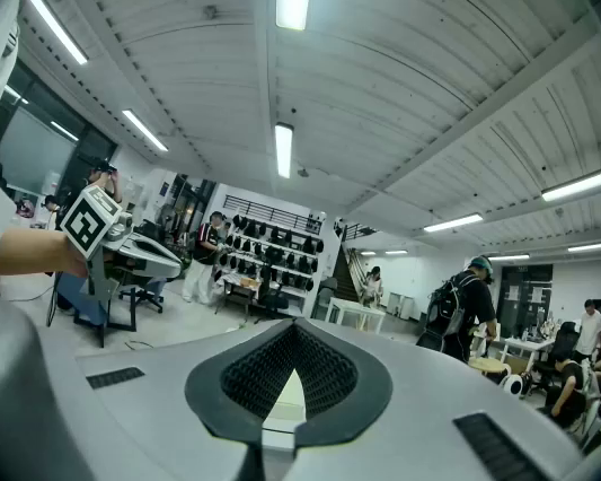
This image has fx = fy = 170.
* **3D distance between pixel x=275, y=230 and pixel x=248, y=94 (feet):** 7.8
* **distant one of pixel x=407, y=225, pixel x=248, y=94:** pixel x=407, y=225
* **pixel x=215, y=117 depth estimate (feet):** 6.6
* **pixel x=228, y=117 vs pixel x=191, y=279 closest:** pixel x=228, y=117
